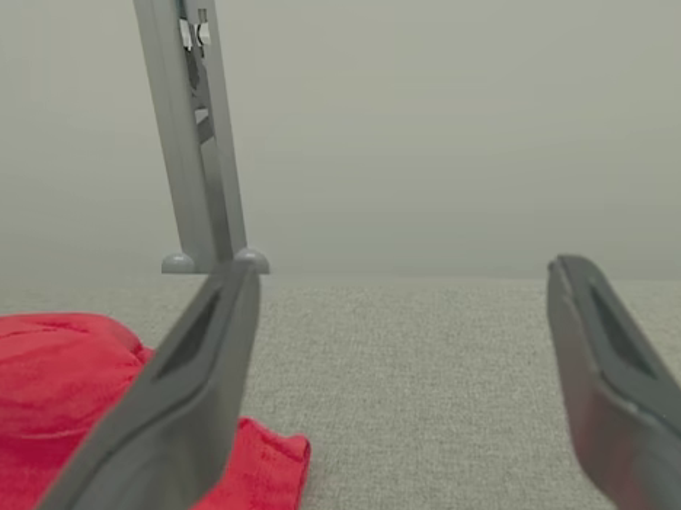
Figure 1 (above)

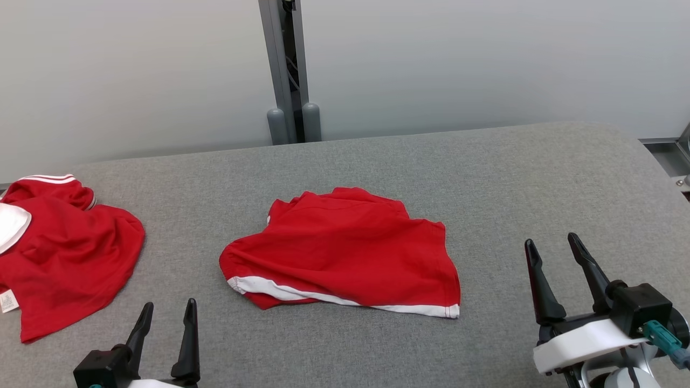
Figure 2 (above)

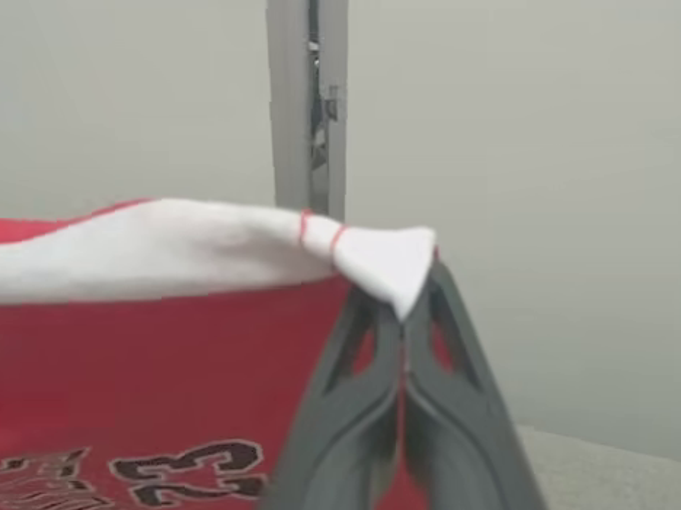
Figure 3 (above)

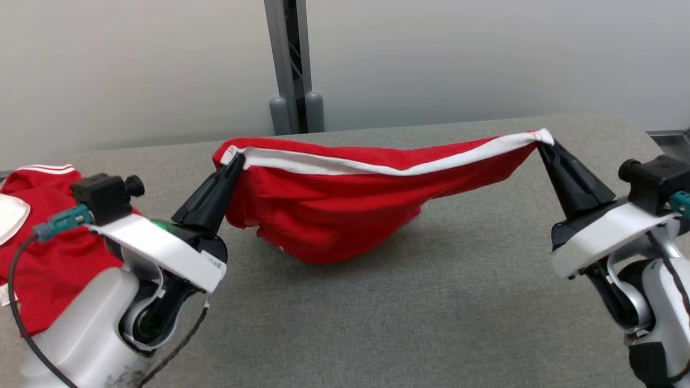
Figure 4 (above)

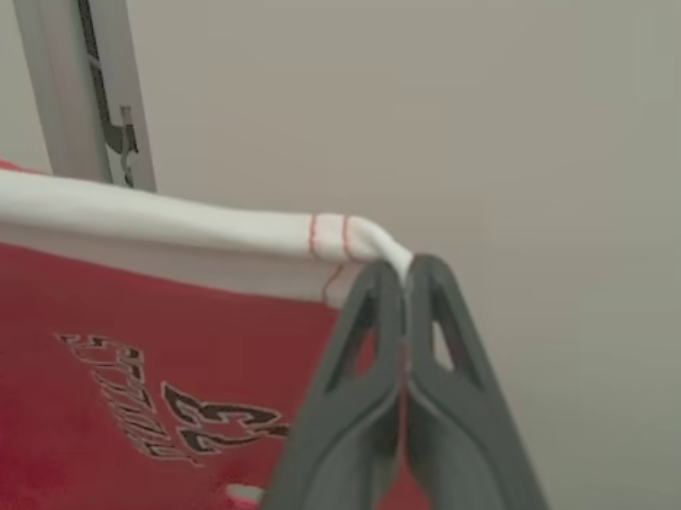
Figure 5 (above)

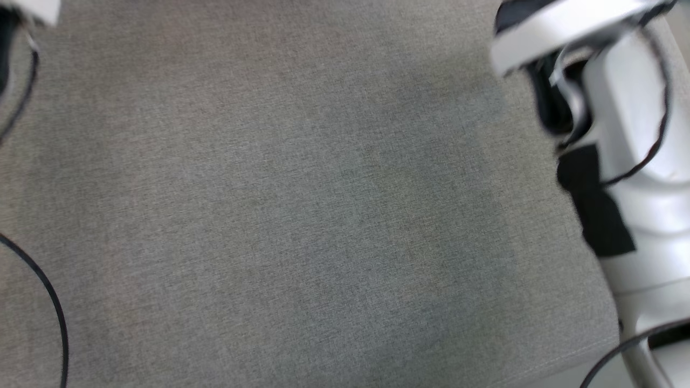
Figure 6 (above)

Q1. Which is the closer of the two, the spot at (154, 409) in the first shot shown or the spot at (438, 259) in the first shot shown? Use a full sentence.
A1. Of the spot at (154, 409) in the first shot shown and the spot at (438, 259) in the first shot shown, nearest the camera position is the spot at (154, 409) in the first shot shown.

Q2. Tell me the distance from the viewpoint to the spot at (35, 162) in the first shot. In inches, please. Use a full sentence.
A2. Measured from the camera, the spot at (35, 162) in the first shot is 30.9 inches away.

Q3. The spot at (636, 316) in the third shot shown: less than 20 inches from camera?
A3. No

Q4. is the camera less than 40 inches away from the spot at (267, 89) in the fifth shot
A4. Yes

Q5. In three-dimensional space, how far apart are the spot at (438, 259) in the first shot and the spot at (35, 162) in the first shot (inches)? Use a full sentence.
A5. The distance of the spot at (438, 259) in the first shot from the spot at (35, 162) in the first shot is about 17.4 inches.

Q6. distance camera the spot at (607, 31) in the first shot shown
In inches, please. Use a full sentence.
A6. In camera coordinates, the spot at (607, 31) in the first shot shown has a depth of 24.9 inches.

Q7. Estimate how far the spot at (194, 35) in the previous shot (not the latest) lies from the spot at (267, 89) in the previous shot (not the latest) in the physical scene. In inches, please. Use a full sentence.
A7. The segment joining the spot at (267, 89) in the previous shot (not the latest) and the spot at (194, 35) in the previous shot (not the latest) has a length of 2.0 inches.

